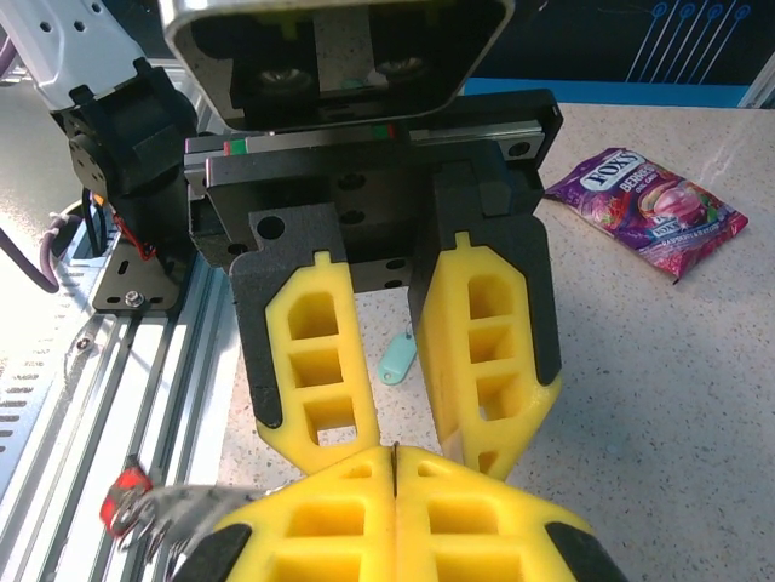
**How far does the camera sit from the purple candy bag at pixel x=666, y=217?**
~448 mm

**Where along the depth axis is the red-tagged key at pixel x=133, y=484, counting from the camera?**
~310 mm

**Give me the longest visible dimension of the purple candy bag at pixel x=666, y=217.**
~160 mm

